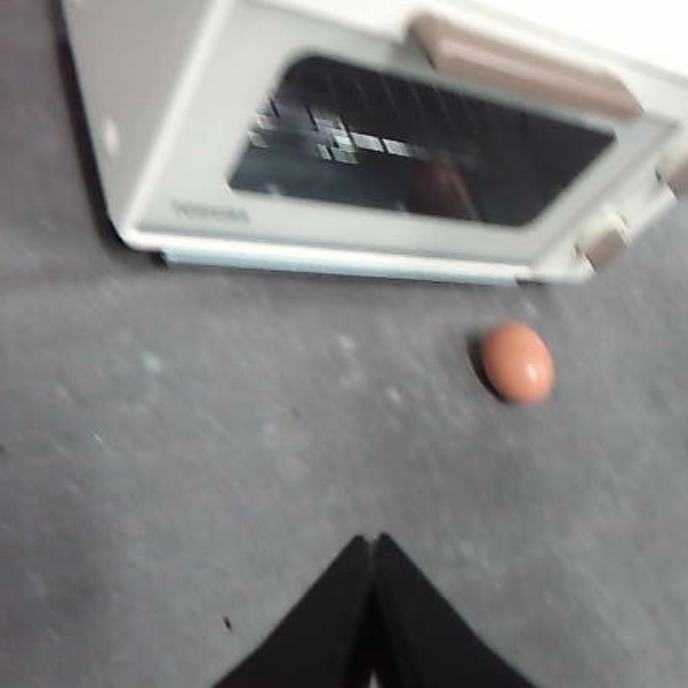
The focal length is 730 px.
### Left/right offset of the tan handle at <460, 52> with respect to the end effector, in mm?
34 millimetres right

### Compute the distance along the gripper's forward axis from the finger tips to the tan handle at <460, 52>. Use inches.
8.7 inches

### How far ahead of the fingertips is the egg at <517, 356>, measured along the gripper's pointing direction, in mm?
361 millimetres

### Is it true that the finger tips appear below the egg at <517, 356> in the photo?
yes

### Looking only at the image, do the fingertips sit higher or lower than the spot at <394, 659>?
higher

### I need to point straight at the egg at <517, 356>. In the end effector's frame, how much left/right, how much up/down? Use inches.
3.7 inches right / 3.5 inches down

